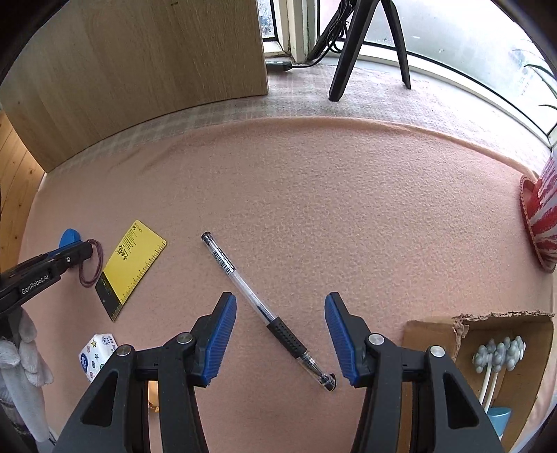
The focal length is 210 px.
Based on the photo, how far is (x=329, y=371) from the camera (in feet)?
0.423

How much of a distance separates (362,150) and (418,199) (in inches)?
2.72

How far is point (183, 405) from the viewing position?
0.043m

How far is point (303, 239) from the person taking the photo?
15.8 centimetres

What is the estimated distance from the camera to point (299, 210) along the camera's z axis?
0.165 meters

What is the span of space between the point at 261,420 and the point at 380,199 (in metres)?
0.200

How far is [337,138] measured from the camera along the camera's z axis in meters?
0.183

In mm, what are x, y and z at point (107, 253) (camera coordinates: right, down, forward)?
(-179, 13, 171)

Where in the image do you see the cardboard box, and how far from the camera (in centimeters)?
(432, 331), 9.3 centimeters

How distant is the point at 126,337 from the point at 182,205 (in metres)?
0.135

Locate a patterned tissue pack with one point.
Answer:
[100, 352]

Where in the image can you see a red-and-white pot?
(543,223)

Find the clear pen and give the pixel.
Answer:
(258, 306)

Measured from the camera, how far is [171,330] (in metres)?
0.145

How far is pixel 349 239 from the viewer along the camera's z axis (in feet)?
0.509

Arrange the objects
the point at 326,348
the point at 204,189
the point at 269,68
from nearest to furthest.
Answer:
the point at 326,348, the point at 204,189, the point at 269,68

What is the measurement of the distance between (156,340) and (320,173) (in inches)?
7.77

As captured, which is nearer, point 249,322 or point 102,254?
point 249,322

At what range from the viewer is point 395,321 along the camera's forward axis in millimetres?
134

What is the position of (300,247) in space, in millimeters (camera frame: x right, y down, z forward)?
(15, 4, 157)

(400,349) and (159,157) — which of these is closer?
(400,349)
